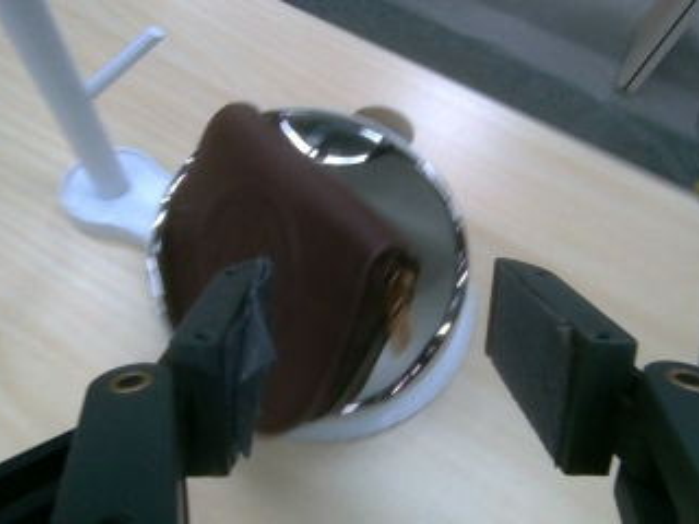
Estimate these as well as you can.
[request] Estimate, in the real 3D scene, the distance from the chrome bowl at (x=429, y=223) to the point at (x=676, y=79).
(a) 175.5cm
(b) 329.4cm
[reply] (a) 175.5cm
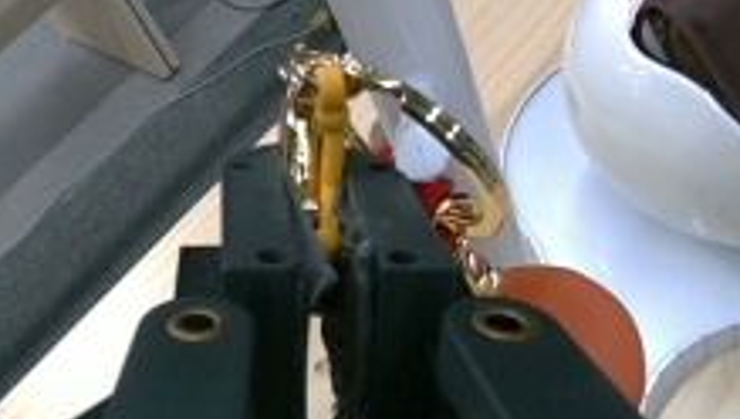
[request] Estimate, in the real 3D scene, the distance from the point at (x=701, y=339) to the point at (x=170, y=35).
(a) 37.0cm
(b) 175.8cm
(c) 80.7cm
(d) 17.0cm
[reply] (b) 175.8cm
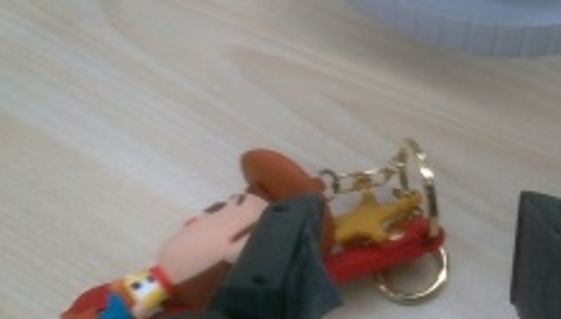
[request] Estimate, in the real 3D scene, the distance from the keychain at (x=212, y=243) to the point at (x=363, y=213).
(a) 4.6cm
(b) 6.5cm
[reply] (a) 4.6cm
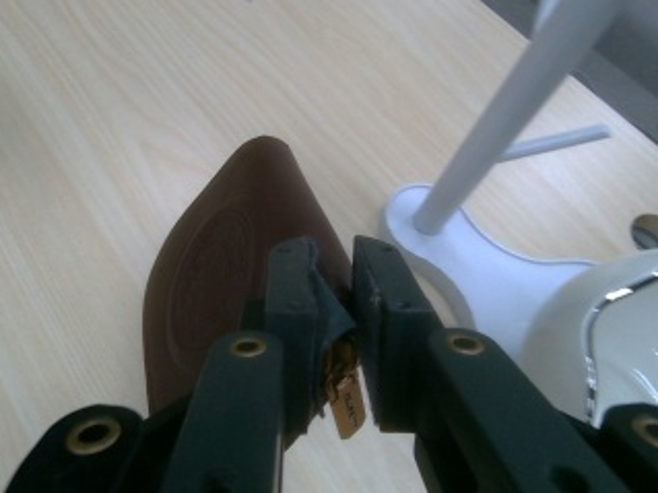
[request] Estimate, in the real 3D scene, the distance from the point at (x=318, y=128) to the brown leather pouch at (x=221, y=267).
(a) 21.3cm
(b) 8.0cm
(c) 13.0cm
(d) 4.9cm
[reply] (a) 21.3cm
